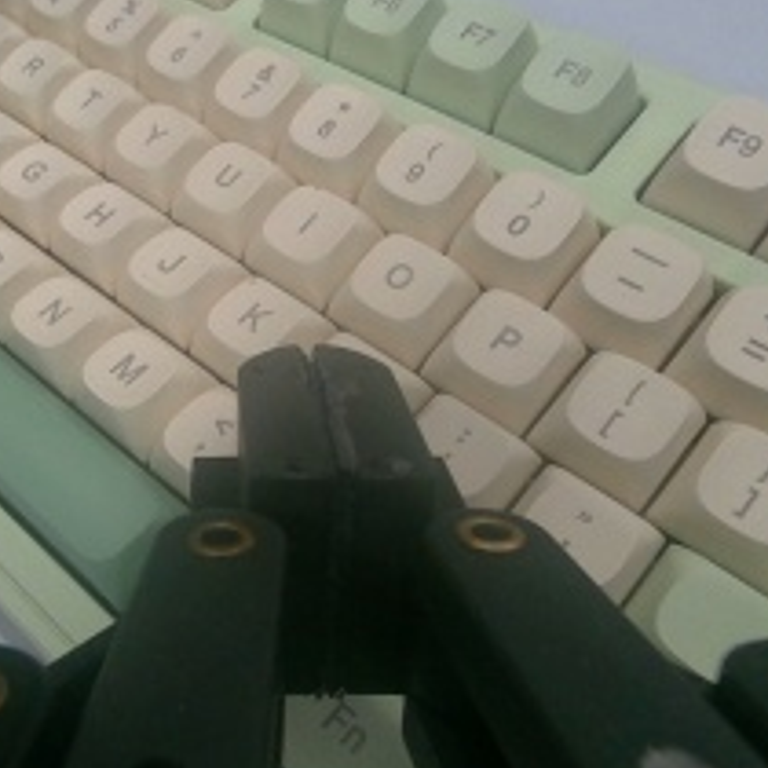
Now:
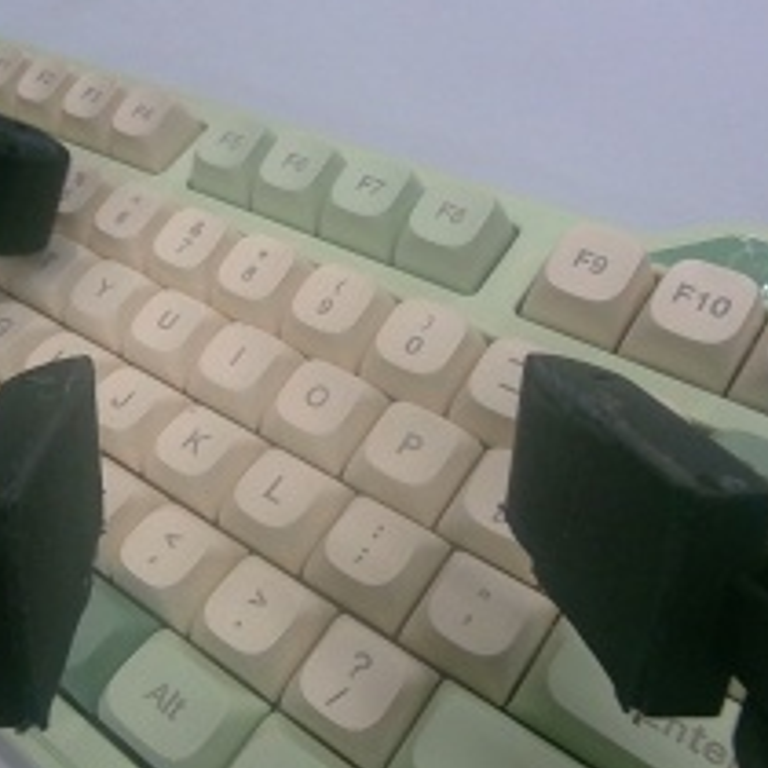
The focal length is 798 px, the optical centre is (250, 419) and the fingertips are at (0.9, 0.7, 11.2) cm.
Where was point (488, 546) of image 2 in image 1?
[589, 464]
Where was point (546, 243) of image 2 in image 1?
[681, 118]
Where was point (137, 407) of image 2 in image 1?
[187, 274]
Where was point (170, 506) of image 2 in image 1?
[220, 389]
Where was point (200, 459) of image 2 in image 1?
[259, 338]
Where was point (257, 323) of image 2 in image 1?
[331, 188]
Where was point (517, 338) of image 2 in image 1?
[641, 225]
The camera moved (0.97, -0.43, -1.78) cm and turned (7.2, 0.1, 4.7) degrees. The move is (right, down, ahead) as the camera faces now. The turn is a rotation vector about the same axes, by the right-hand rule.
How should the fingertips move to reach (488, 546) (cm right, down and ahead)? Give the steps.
Same point in image 1: (589, 464)
Lens distortion: small
Corrected for the turn = (589, 464) rotated by (-7.2, -0.1, -4.7) degrees = (598, 537)
Disparity in x = 598 − 488 = 110 px
Pixels from centre = 598 − 250 = 348 px
Depth = (focal length × move right − pixels from centre × move ahead) / disparity = (798 × 0.97 − 348 × (-1.78)) / 110 = (774.06 − (-619.44)) / 110 = 1393.5 / 110 = 12.7 cm
Right of the camera = (x − centre x) × depth / focal length = (488 − 250) × 12.7 / 798 = 3.8 cm
Down from the camera = (y − centre y) × depth / focal length = (546 − 419) × 12.7 / 798 = 2.0 cm
From the fingertips = (right, down, depth) − fingertips = (3.8, 2.0, 12.7) − (0.9, 0.7, 11.2) = (2.9, 1.3, 1.5) cm
Between the fingers? maybe
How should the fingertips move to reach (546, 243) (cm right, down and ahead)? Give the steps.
Same point in image 1: (681, 118)
Lens distortion: small
Corrected for the turn = (681, 118) rotated by (-7.2, -0.1, -4.7) degrees = (641, 196)
Disparity in x = 641 − 546 = 95 px
Pixels from centre = 641 − 250 = 391 px
Depth = (focal length × move right − pixels from centre × move ahead) / disparity = (798 × 0.97 − 391 × (-1.78)) / 95 = (774.06 − (-695.98)) / 95 = 1470.04 / 95 = 15.5 cm
Right of the camera = (x − centre x) × depth / focal length = (546 − 250) × 15.5 / 798 = 5.7 cm
Down from the camera = (y − centre y) × depth / focal length = (243 − 419) × 15.5 / 798 = -3.4 cm
From the fingertips = (right, down, depth) − fingertips = (5.7, -3.4, 15.5) − (0.9, 0.7, 11.2) = (4.8, -4.1, 4.3) cm
Between the fingers? no
